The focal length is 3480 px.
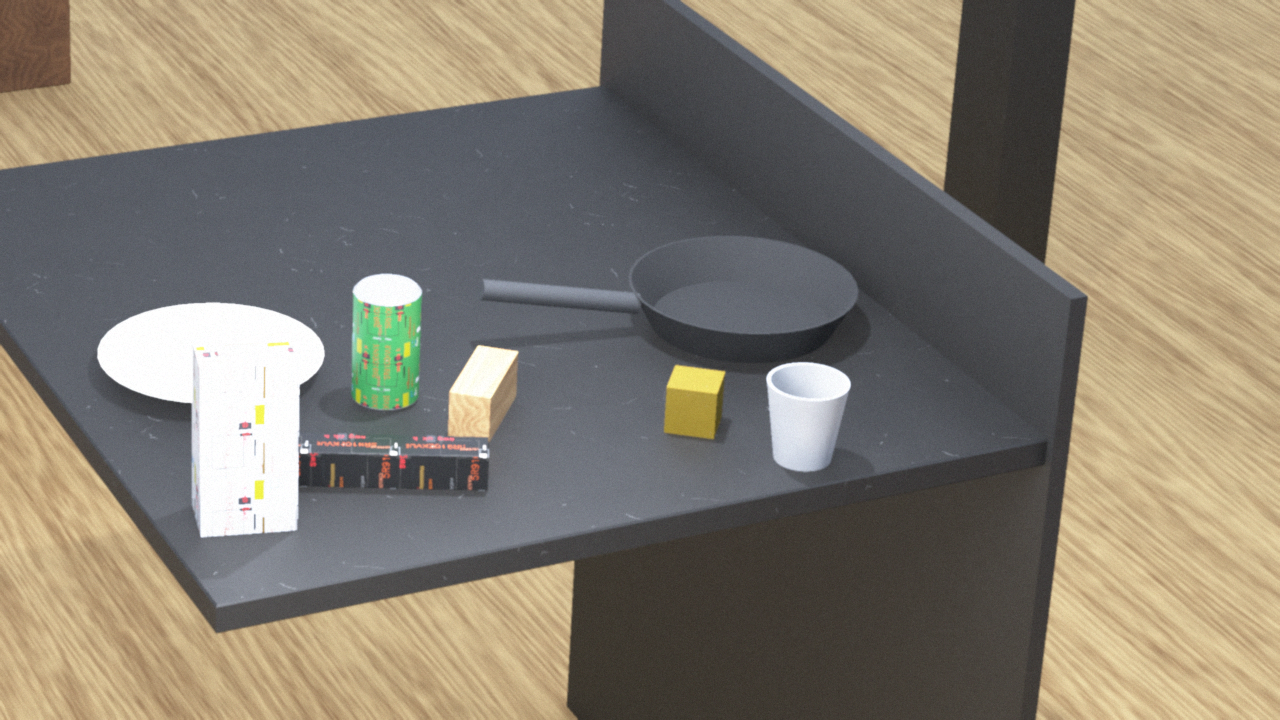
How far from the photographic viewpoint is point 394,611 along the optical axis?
15.820 feet

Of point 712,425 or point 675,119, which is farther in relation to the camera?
point 675,119

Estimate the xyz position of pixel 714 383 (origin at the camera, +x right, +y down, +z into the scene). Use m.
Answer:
(0.073, 0.023, 3.402)

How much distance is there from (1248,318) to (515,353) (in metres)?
2.65

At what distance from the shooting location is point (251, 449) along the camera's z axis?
314.8 cm

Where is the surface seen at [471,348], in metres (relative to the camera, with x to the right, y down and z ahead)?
(-0.172, -0.012, 3.555)

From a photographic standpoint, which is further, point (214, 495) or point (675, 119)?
point (675, 119)

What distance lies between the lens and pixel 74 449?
17.043 feet

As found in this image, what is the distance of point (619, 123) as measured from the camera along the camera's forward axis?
4115 mm

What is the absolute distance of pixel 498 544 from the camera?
319.4cm

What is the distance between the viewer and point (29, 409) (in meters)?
5.30

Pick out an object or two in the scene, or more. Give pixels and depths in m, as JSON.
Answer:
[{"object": "pan", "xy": [718, 297], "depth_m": 3.687}]

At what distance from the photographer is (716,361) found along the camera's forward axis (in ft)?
11.68

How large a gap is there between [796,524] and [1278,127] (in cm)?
292.0

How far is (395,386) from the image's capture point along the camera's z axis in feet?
11.17

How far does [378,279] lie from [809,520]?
2.401 feet

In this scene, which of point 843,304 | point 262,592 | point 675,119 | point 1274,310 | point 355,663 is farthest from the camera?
point 1274,310

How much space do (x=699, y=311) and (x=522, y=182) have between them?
0.38 m
